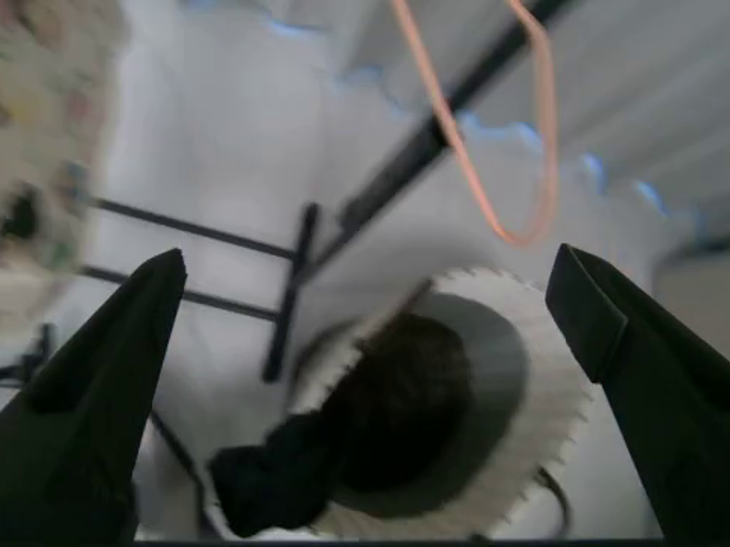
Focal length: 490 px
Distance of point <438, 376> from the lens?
Around 41.2 inches.

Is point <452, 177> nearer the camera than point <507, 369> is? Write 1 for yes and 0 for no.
0

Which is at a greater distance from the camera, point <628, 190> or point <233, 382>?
Point <628, 190>.

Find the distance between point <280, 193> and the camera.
Around 42.6 inches.

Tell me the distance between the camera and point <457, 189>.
Around 48.0 inches.

